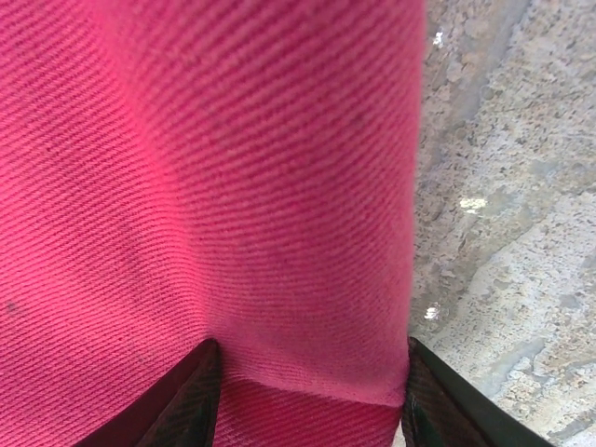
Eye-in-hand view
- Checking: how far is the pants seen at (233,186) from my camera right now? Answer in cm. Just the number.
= 5.9
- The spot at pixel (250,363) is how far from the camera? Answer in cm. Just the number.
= 8.5
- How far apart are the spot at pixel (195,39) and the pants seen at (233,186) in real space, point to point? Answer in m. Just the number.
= 0.022
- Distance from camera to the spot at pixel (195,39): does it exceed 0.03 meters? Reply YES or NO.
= YES.
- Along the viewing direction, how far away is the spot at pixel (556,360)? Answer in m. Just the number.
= 0.093
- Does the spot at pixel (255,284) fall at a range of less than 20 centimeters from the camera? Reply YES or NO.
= YES.
